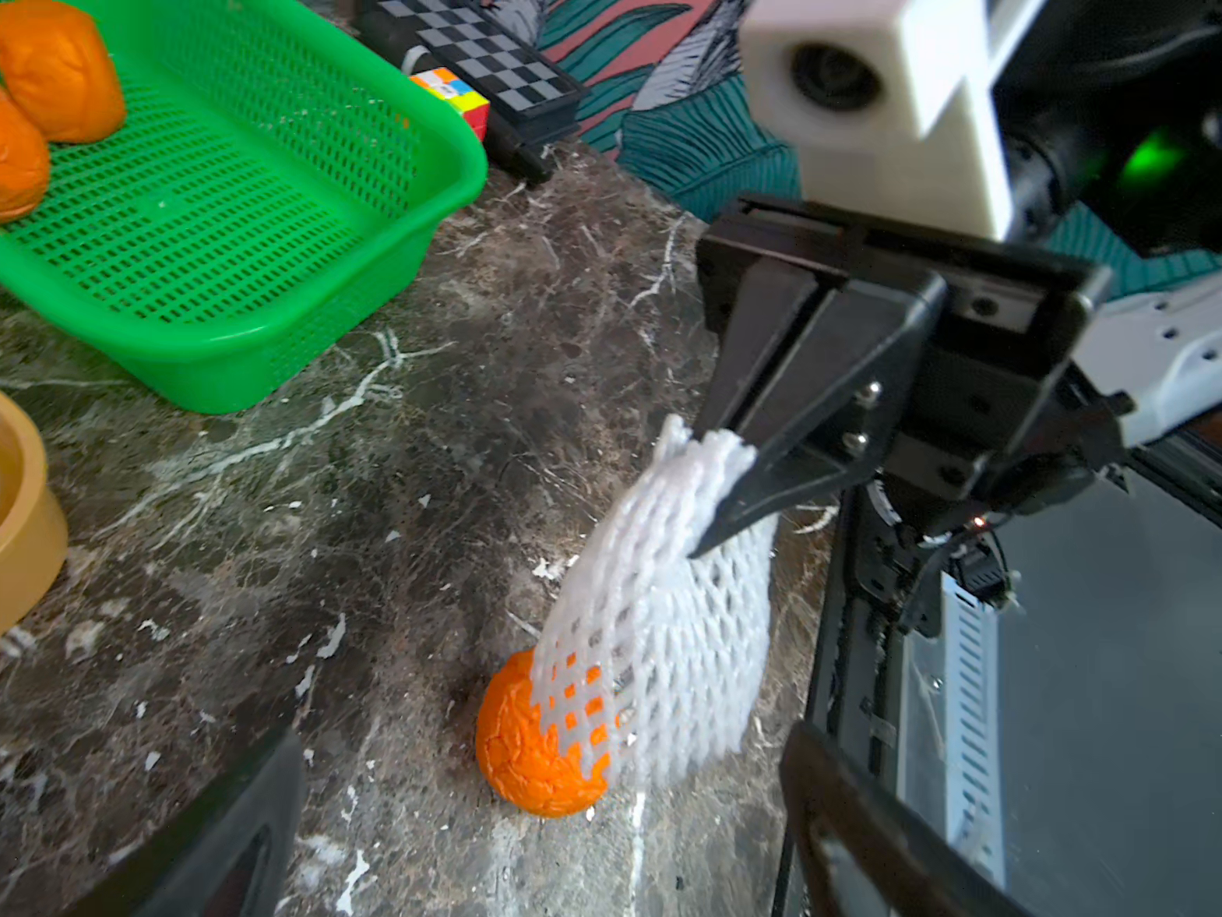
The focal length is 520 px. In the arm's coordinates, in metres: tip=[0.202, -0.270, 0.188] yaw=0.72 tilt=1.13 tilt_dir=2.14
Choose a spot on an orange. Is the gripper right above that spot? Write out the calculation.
Orange: pixel (532, 752)
Going straight down, the gripper lands at: (421, 819)
Offset right in the picture: about 0.034 m
Offset up in the picture: about 0.018 m
Picture right, in the arm's axes = (cos(yaw), sin(yaw)) = (cos(0.72), sin(0.72)) = (0.752, 0.659)
Picture up, in the arm's axes = (-sin(yaw), cos(yaw)) = (-0.659, 0.752)
Move = offset right * picture right + offset up * picture up = 0.034 * (0.752, 0.659) + 0.018 * (-0.659, 0.752) = (0.014, 0.036) m
Goal = tip + move = (0.202, -0.270) + (0.014, 0.036) = (0.216, -0.234) m
Length of the move = sqrt(0.014^2 + 0.036^2) = 0.039 m
Lined up (within 0.02 m)? 0.039 >= 0.02, so no
